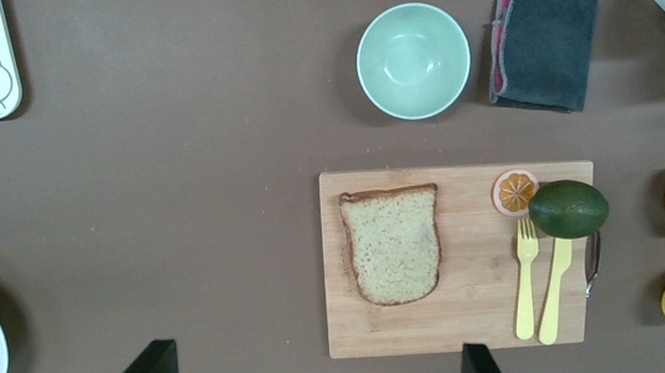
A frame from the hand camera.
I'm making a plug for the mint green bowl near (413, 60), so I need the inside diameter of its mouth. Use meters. approximately 0.109 metres
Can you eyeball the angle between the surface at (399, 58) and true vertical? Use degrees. approximately 83°
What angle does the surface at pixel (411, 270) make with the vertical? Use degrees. approximately 89°
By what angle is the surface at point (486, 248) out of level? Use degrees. approximately 1°
